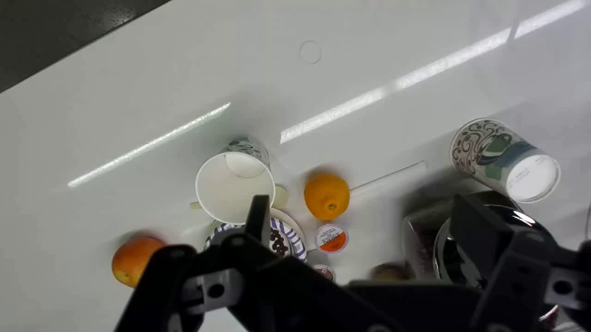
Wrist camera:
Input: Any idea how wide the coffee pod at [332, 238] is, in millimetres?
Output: Approximately 44mm.
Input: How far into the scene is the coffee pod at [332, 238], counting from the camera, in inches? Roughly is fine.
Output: It's roughly 19in from the lens.
